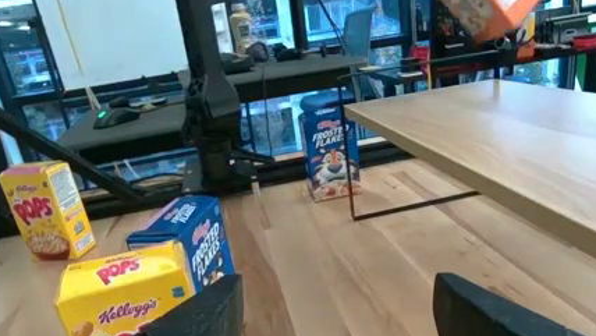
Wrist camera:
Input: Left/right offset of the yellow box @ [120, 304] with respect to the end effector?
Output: Estimate: 4.5 inches left.
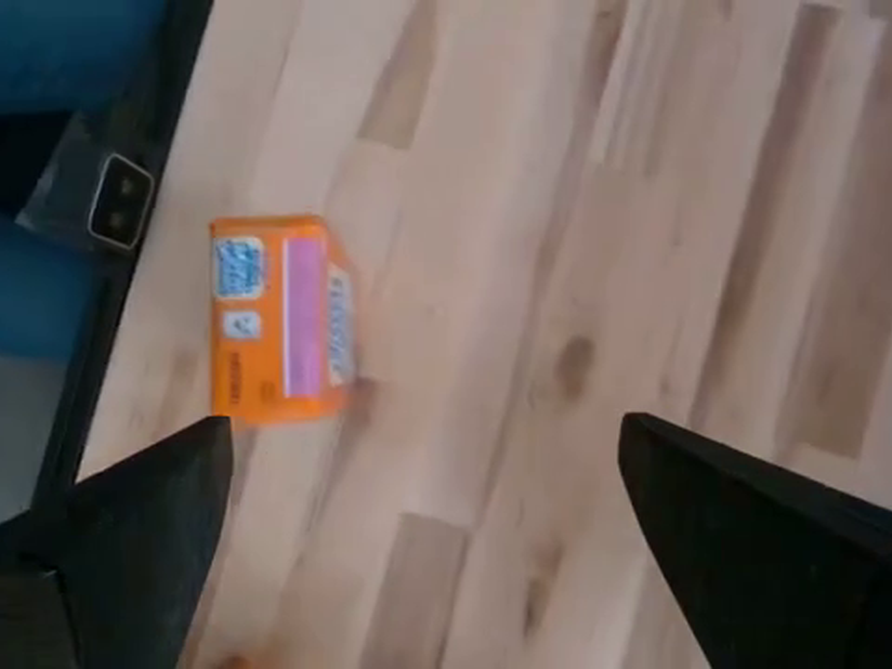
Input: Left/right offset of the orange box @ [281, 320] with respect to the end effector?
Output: Estimate: 1.7 inches left.
